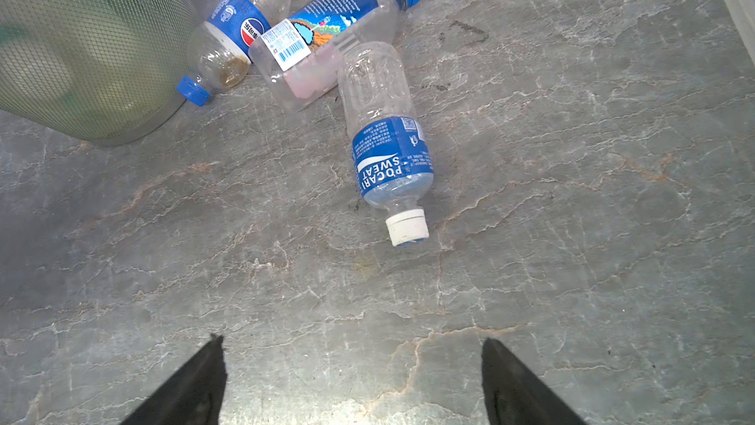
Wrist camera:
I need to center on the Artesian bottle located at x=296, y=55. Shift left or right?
left
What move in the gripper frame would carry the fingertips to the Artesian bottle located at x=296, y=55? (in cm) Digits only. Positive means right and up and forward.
[-4.6, 6.6, 22.1]
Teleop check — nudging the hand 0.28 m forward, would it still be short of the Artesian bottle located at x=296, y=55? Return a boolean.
false
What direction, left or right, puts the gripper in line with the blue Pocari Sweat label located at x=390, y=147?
right
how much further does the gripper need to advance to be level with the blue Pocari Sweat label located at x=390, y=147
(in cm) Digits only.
15.3
